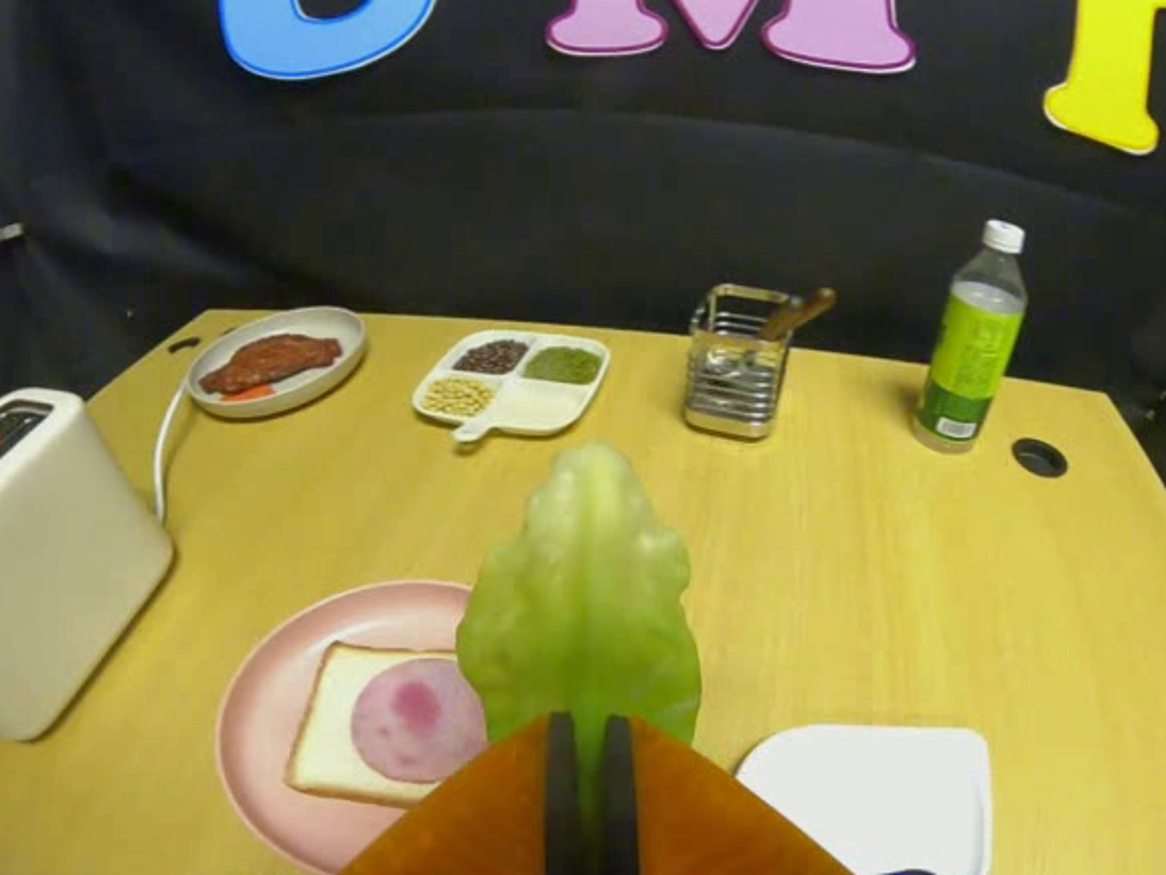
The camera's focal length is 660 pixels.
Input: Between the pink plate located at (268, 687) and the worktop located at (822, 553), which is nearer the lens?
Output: The pink plate is nearer.
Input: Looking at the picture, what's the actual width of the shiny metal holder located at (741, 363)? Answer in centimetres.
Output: I'd put it at 7.8 cm.
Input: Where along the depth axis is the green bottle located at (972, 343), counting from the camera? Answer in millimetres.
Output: Its depth is about 445 mm.
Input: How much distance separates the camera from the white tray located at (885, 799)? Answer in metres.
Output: The camera is 0.269 m from the white tray located at (885, 799).
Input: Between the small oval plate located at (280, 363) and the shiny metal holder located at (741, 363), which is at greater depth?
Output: The small oval plate, by depth.
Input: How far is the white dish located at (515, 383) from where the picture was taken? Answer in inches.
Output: It's 23.4 in away.
